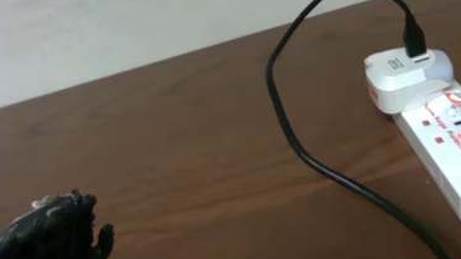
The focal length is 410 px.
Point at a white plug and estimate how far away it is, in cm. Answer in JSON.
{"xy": [406, 80], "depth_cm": 33.3}
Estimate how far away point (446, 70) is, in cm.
33.9
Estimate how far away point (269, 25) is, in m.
0.62
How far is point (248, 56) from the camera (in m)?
0.56
